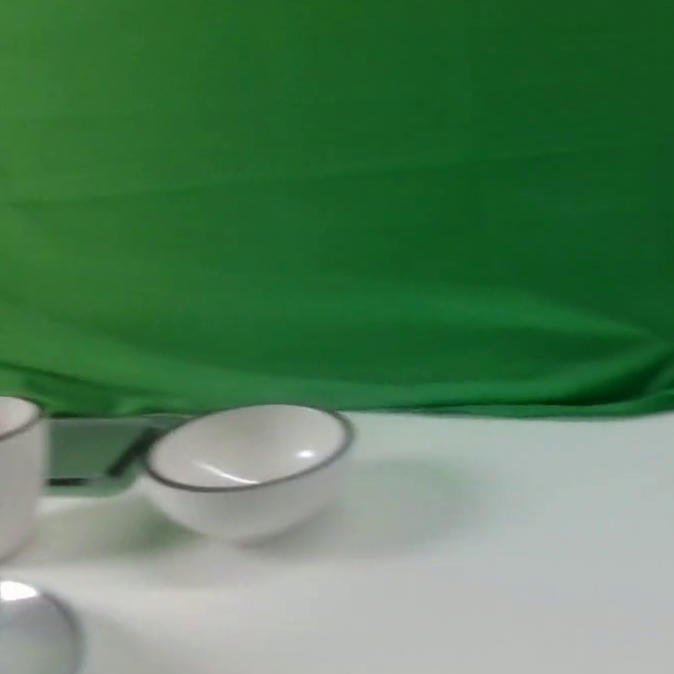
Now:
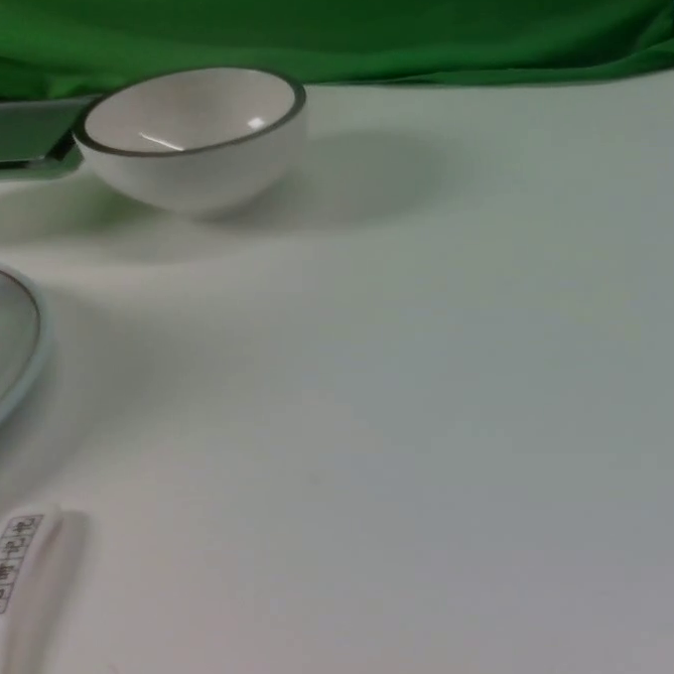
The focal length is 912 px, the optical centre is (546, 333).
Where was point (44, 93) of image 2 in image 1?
[111, 411]
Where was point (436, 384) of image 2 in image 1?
out of view
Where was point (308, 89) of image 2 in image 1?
[355, 423]
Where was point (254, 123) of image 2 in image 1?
[303, 455]
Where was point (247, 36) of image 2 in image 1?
[302, 369]
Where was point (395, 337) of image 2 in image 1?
out of view
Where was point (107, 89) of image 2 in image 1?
[169, 410]
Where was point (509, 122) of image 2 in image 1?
[534, 456]
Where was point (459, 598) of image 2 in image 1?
out of view
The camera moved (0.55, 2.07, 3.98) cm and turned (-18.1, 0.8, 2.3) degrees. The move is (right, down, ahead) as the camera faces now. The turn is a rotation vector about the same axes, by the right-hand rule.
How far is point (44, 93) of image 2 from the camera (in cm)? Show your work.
Match in image 1: (111, 411)
Lens distortion: small
Corrected for the turn = (111, 411) rotated by (18.1, -0.8, -2.3) degrees = (84, 137)
Parallax in y = 137 - 93 = 44 px
Pixels from centre = 137 - 333 = -196 px
Depth = (focal length * move down - pixels from centre * move ahead) / parallax = (912 * 2.07 - (-196) * 3.98) / 44 = (1887.84 - (-780.08)) / 44 = 2667.92 / 44 = 60.6 cm
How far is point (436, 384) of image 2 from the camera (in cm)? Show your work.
Match in image 1: out of view, so can't triangulate
Depth by eye ~ 36.7 cm
